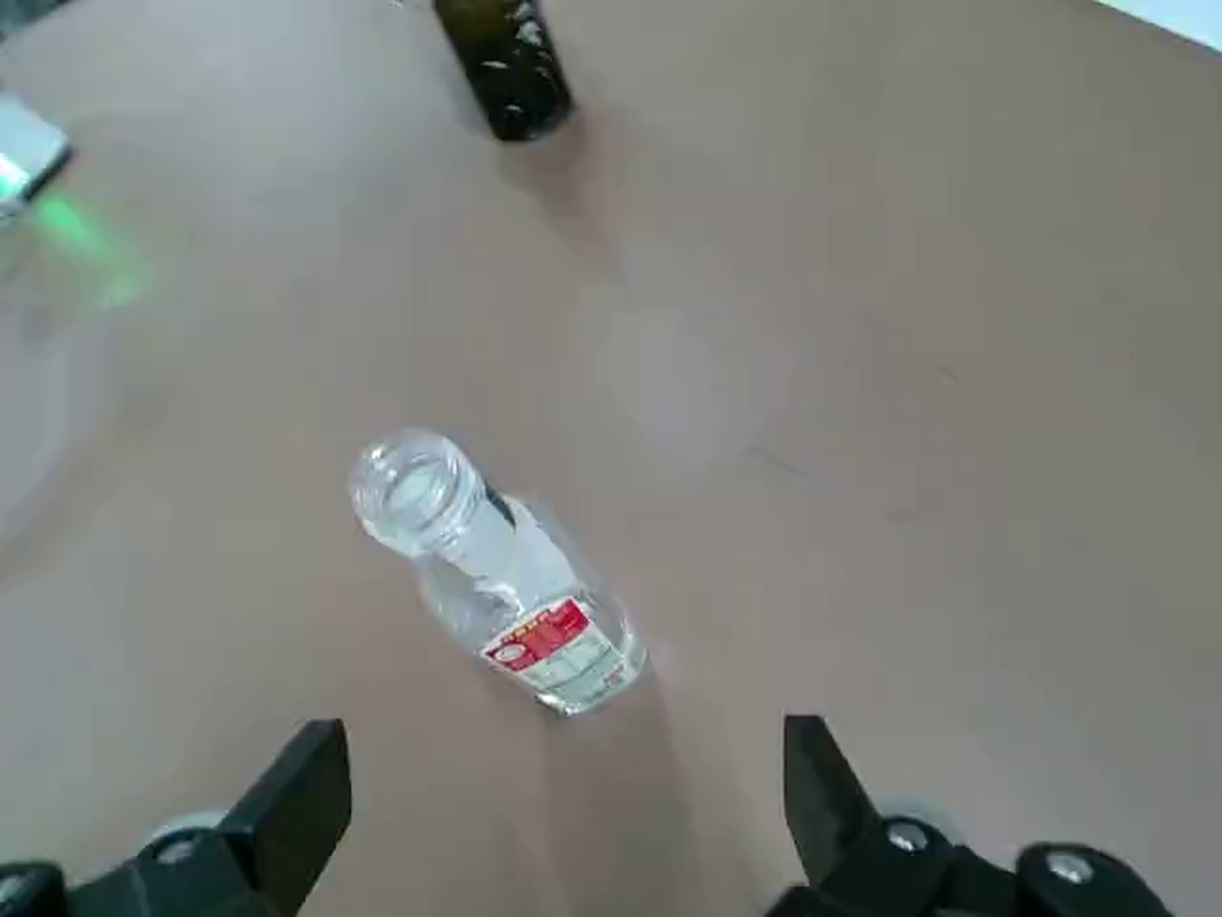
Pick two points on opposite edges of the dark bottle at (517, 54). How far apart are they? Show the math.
Actual size ≈ 7.9 cm
Endpoints: (468, 77), (550, 40)
Size in pixels = √((550 - 468)² + (77 - 40)²) = 90 px
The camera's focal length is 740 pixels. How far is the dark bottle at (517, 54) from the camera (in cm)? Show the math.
Depth = focal length · actual size / size in pixels = 740 · 7.9 / 90 = 65.0 cm
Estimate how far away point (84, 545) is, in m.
0.574
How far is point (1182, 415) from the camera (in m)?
0.383
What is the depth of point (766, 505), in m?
0.425
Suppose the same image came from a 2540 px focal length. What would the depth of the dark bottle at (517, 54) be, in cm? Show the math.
Depth = focal length · actual size / size in pixels = 2540 · 7.9 / 90 = 223.0 cm
